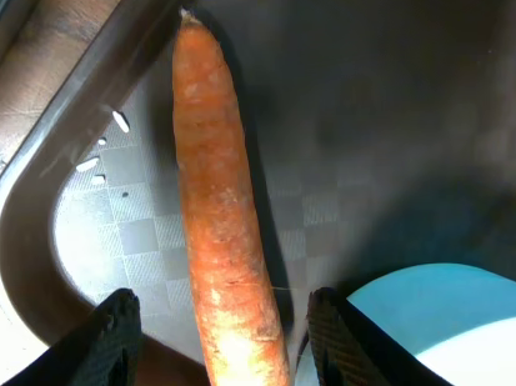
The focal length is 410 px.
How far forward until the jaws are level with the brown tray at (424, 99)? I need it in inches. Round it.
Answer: 2
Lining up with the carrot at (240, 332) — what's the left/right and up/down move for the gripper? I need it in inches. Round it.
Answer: right 0; down 1
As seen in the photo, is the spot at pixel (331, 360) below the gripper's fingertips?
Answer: yes
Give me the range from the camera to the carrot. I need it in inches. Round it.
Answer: 5
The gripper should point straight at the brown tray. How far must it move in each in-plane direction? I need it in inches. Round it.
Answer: right 3; up 1
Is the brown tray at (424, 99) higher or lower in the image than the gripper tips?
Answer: higher
